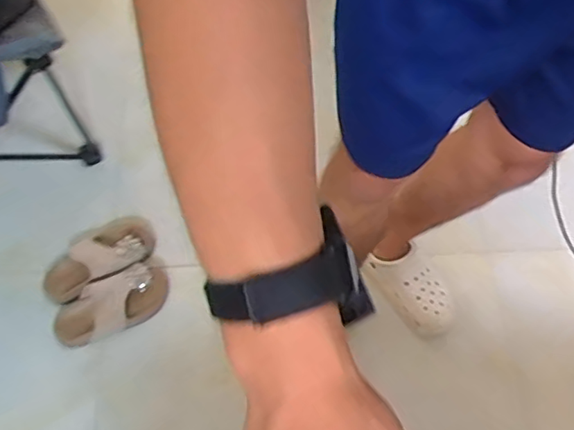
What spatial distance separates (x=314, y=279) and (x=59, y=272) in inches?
42.57

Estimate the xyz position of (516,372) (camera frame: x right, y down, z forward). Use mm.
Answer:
(454, 313, 1105)

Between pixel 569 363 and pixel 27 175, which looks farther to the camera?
pixel 27 175

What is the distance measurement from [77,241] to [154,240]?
174mm

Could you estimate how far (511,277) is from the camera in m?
1.170

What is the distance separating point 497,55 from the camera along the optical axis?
51.1 cm

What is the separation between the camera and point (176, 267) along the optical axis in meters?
1.249

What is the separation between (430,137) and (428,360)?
2.080ft

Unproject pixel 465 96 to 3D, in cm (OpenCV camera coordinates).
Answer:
(17.6, -11.6, 54.8)

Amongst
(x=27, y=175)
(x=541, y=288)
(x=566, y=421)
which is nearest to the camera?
(x=566, y=421)

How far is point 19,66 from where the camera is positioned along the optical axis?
103.8 cm

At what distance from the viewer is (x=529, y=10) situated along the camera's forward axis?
0.474 m

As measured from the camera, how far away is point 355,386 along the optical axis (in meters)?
0.259

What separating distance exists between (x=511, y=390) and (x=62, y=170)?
113.2cm

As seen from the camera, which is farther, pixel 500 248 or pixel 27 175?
pixel 27 175

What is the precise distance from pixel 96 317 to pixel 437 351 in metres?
0.710

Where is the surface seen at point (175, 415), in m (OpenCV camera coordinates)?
(-0.210, 0.379, 1.053)

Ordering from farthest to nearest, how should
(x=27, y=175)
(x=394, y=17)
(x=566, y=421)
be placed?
(x=27, y=175) > (x=566, y=421) > (x=394, y=17)

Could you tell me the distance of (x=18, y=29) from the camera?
1246mm

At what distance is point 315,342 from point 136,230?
1069mm

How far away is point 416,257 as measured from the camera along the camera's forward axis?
1.112 m

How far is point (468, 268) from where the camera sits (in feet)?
3.843

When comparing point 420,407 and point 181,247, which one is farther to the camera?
point 181,247
